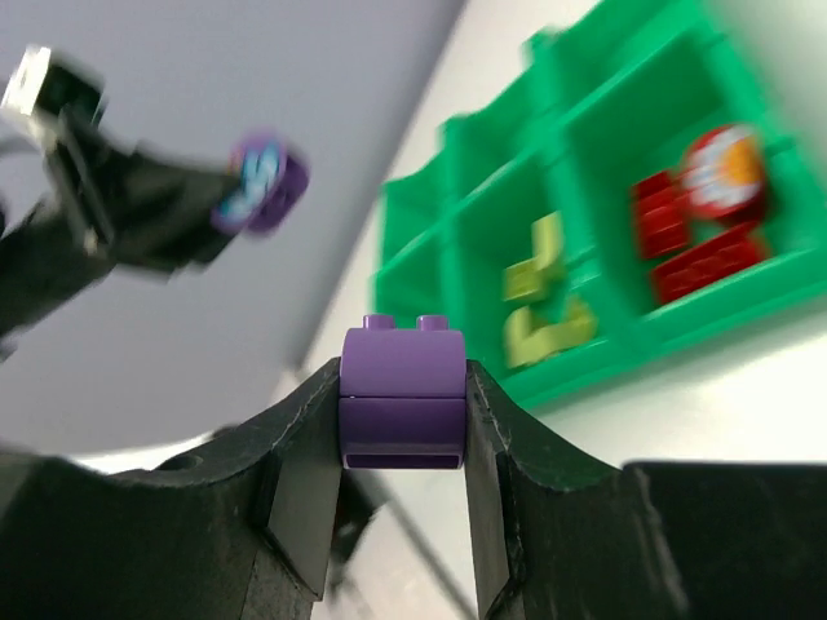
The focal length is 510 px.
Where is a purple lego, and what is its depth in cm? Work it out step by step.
Location: (401, 375)
Edges: (402, 330), (402, 468)
Span in the image = 468 - 330 = 138 px
Real span ~ 3.7 cm
Depth = focal length * real span / span in the image = 510 * 3.7 / 138 = 13.7 cm
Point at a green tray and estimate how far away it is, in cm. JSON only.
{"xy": [615, 93], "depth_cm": 34.0}
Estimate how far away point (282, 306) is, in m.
0.84
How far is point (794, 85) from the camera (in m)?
0.32
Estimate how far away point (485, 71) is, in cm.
66.8
